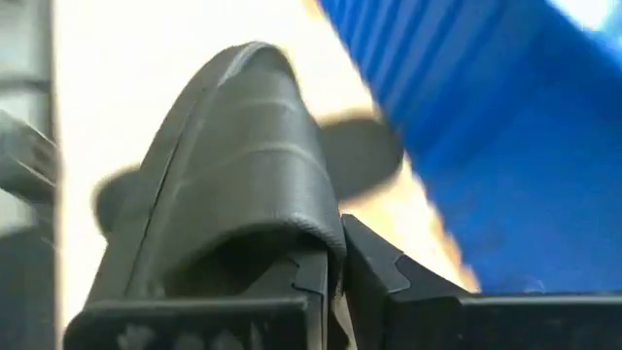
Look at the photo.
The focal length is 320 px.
How far away does the surface at (x=563, y=265) sit from the point where this was shot? (in cm) Leave out the unit.
Answer:
19.1
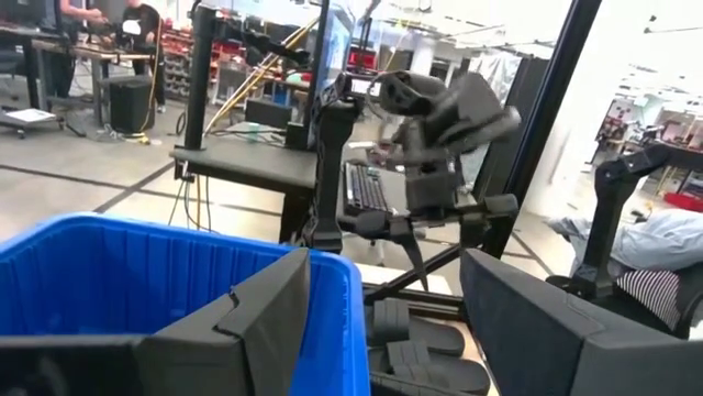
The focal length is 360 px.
How far away does the surface at (x=299, y=158) sit from the point where this was shot? (in cm) Leave out the unit.
Answer:
116.0
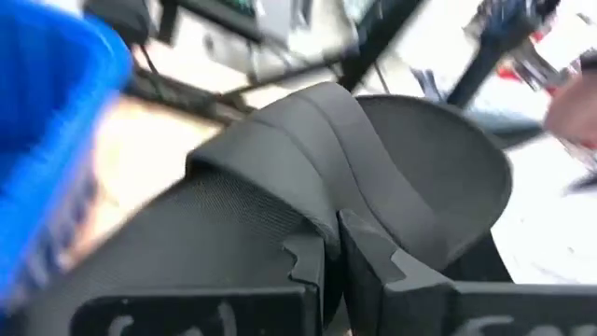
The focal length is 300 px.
How far away does the surface at (x=346, y=265) sit from the point where this was shot? (in cm) Leave out the unit.
Answer:
8.3
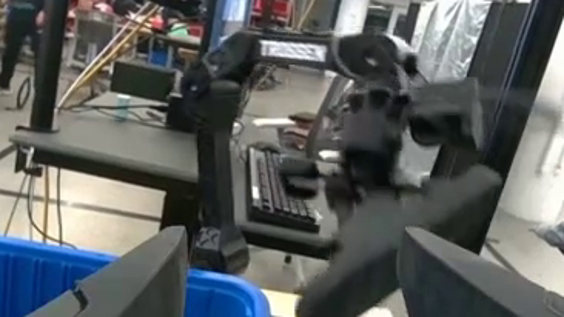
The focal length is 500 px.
How far away does the surface at (x=503, y=139) sit from the point where this was shot? (in cm) Leave out the unit.
Answer:
59.7
